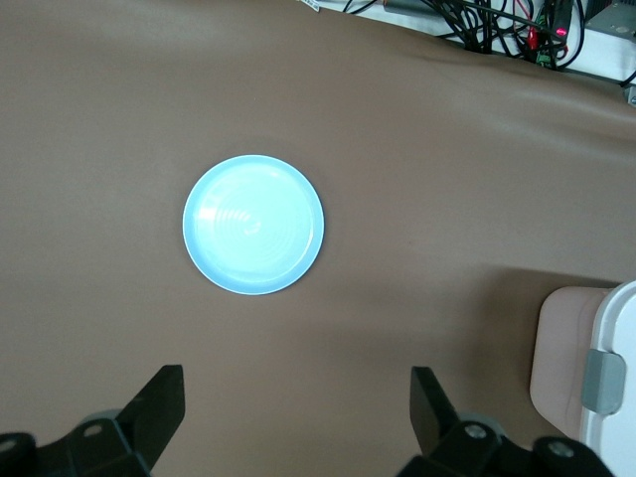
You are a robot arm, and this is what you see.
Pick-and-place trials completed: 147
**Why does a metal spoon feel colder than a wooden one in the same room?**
Metal conducts heat away from your hand faster than wood does.

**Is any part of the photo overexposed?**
Yes, the middle of the round light blue object is so bright that it looks nearly white.

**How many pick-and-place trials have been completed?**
147 trials

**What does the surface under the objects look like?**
A plain brownish-grey surface

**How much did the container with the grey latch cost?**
Can't tell from the photo

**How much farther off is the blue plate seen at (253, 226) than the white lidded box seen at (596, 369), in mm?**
Around 111 mm, I think.

